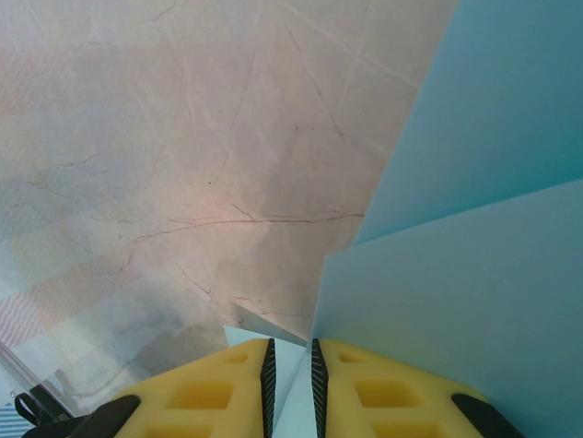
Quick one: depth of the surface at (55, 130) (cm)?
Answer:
Around 14.1 centimetres.
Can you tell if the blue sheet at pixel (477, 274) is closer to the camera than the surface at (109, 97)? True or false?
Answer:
True.
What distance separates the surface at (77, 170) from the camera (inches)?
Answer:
Around 5.6 inches.
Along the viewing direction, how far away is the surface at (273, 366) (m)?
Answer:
Around 0.088 metres.
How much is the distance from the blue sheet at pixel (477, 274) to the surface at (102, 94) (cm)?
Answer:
Around 11.5 centimetres.
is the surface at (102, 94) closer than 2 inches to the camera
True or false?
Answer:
False.
